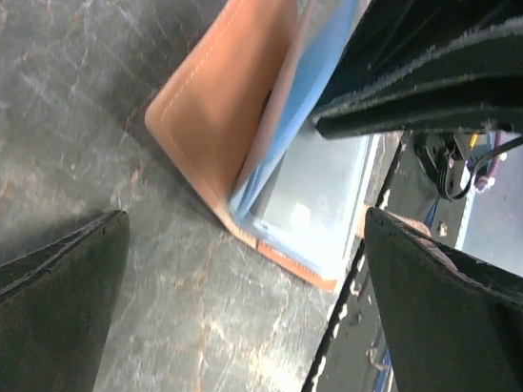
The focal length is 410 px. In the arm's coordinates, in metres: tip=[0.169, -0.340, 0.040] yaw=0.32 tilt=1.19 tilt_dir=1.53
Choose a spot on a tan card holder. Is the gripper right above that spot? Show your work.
Tan card holder: at (205, 110)
Going straight down, the gripper lands at: (190, 223)
Gap right in the picture ~ -0.021 m (measured in the arm's xy plane; from this camera angle, the point appears right of the landing spot)
Gap up in the picture ~ 0.036 m
Picture right, in the arm's axes = (cos(yaw), sin(yaw)) = (cos(0.32), sin(0.32)) = (0.949, 0.315)
Picture up, in the arm's axes = (-sin(yaw), cos(yaw)) = (-0.315, 0.949)
Move = gap right * picture right + gap up * picture up = -0.021 * (0.949, 0.315) + 0.036 * (-0.315, 0.949) = (-0.031, 0.028) m
Target = tip + move = (0.169, -0.340) + (-0.031, 0.028) = (0.138, -0.312) m
Distance to move = sqrt((-0.031)**2 + 0.028**2) = 0.042 m
Lined up (within 0.02 m)? 0.042 >= 0.02, so no
